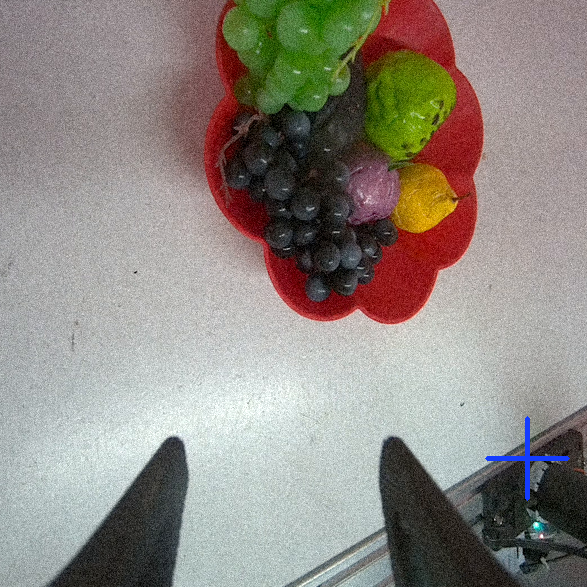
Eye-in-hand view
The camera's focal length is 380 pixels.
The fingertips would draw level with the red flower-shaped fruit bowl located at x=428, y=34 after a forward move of 11 inches.
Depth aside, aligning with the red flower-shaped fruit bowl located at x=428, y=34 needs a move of 5 inches right and 4 inches up.
